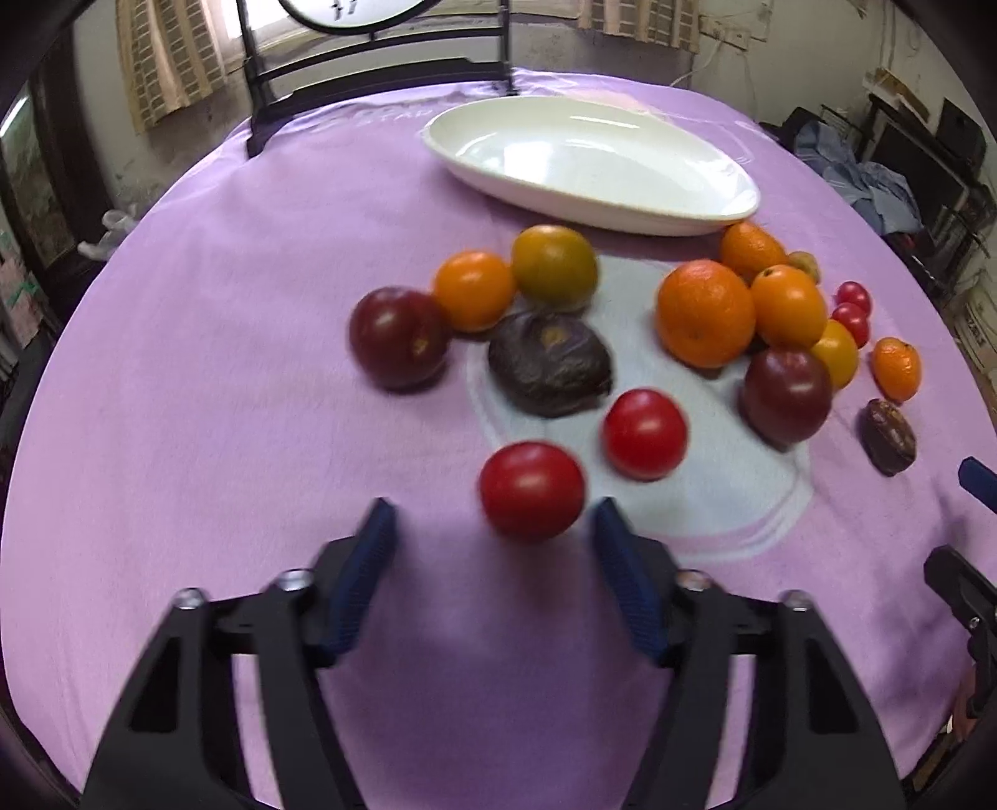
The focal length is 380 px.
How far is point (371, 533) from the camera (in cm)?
9.5
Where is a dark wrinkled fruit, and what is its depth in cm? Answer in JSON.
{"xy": [548, 372], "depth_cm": 12.9}
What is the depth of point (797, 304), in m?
0.115
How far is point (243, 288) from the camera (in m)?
0.186
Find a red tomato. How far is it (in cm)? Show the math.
Position in the image: (531, 490)
Opposite edges: (478, 492), (586, 492)
Size in the image = 586 − 478 = 108 px
True size ≈ 3.1 cm
Depth = focal length × true size / size in the image = 380 × 3.1 / 108 = 10.9 cm
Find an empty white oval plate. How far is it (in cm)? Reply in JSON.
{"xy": [592, 165], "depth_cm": 24.7}
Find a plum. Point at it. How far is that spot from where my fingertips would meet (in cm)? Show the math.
Where the fingertips would meet: at (492, 510), depth ≈ 13.1 cm
Plum: at (399, 336), depth ≈ 12.7 cm
Forward = object depth − fingertip depth = 12.7 − 13.1 = -0.4 cm
Right of the fingertips ≈ -3.2 cm
Down from the fingertips ≈ -6.0 cm
Straight-line distance = √(forward² + right² + down²) = √((-0.4)² + (-3.2)² + (-6.0)²) = 6.8 cm
